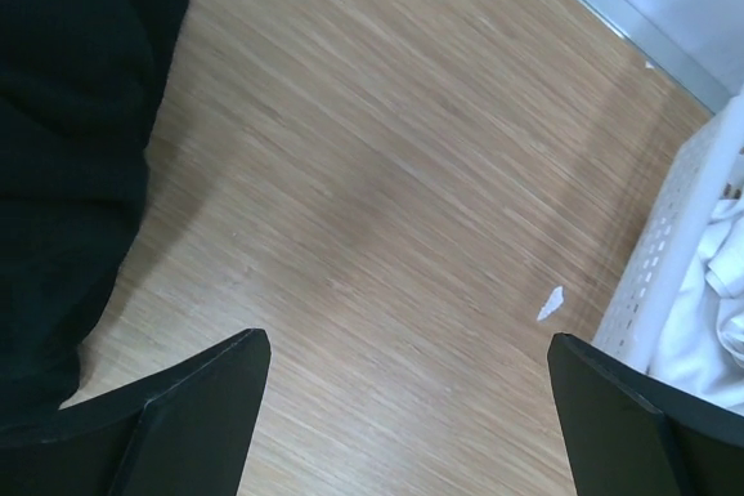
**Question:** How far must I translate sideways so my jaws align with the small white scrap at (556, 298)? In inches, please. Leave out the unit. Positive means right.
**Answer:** +4.1

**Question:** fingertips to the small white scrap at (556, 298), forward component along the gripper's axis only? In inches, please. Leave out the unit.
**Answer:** 5.5

